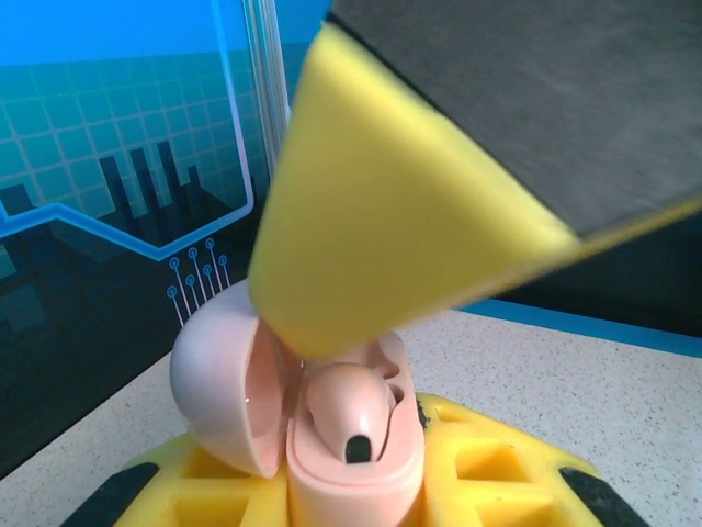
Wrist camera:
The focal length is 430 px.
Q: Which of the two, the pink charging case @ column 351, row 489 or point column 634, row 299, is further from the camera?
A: point column 634, row 299
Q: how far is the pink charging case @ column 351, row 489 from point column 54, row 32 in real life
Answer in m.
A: 0.578 m
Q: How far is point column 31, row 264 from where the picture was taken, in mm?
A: 464 mm
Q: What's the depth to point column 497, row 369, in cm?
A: 55.9 cm
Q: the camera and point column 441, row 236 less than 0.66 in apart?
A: nope
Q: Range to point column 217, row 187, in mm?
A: 686 mm
